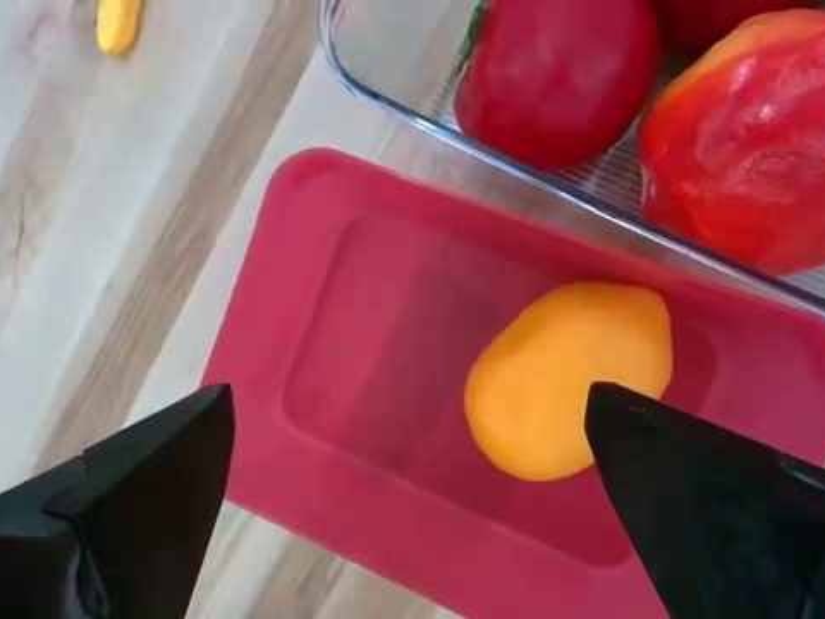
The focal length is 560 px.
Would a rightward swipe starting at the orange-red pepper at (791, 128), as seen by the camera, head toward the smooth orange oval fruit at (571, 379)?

no

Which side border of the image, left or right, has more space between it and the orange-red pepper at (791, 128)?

left

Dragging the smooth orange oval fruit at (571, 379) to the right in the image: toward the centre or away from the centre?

away from the centre

